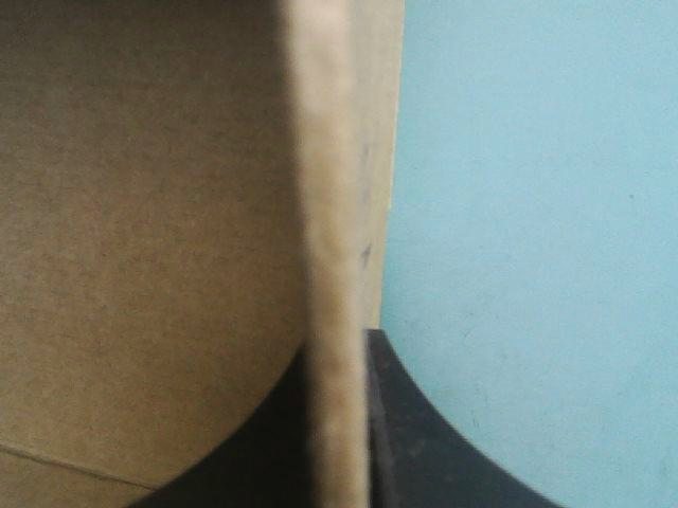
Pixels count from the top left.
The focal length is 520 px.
<question>Find the distance between pixel column 634, row 393 and the camera.</question>
<answer>~28.3 centimetres.</answer>
<question>Which of the two, pixel column 634, row 109 or pixel column 483, row 446, is further from the camera?</question>
<answer>Pixel column 634, row 109.</answer>
<question>What's the distance to pixel column 581, row 132 from the camera position?</question>
<answer>~32.8 centimetres.</answer>
